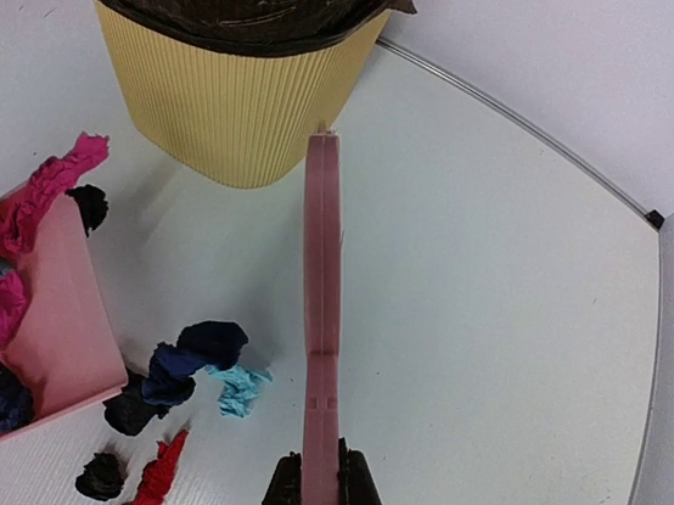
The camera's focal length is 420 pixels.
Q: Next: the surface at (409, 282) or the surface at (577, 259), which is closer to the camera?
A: The surface at (409, 282).
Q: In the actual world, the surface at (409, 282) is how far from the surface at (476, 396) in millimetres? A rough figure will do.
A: 125 millimeters.
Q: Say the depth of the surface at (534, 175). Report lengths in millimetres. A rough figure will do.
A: 496 millimeters.
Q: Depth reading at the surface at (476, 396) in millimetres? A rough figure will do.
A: 359 millimeters.
